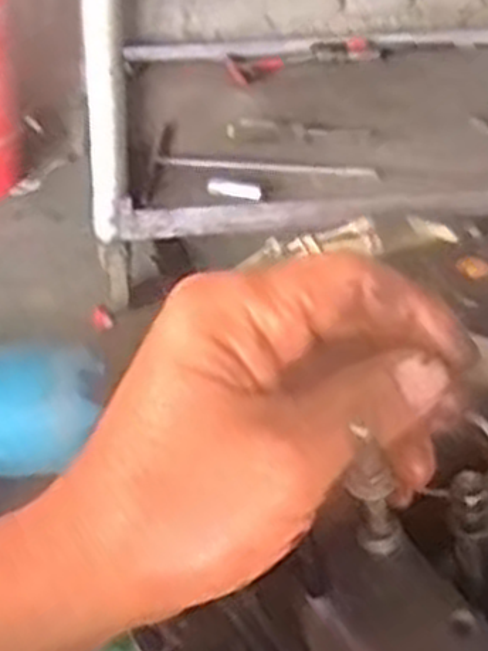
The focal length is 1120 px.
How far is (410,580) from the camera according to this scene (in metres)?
0.30

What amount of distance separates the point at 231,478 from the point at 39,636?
0.211 ft

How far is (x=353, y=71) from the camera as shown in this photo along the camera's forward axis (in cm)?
150.8

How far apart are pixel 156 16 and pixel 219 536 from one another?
1.45m

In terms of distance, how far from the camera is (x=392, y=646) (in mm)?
296

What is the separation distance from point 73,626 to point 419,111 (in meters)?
1.26

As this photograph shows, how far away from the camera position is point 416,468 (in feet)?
1.02

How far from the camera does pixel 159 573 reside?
0.28 m

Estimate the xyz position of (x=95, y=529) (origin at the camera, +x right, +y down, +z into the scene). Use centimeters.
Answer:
(-3.7, 5.1, 27.9)

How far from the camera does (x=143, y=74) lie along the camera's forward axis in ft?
5.12

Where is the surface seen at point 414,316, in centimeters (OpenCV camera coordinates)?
(4.5, -0.2, 30.1)

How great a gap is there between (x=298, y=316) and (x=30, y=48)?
4.243 ft

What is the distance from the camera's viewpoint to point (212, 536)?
0.28m

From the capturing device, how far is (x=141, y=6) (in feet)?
5.28

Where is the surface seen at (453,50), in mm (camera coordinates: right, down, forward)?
(291, -384, 1572)

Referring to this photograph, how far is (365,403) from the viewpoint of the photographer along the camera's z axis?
286mm
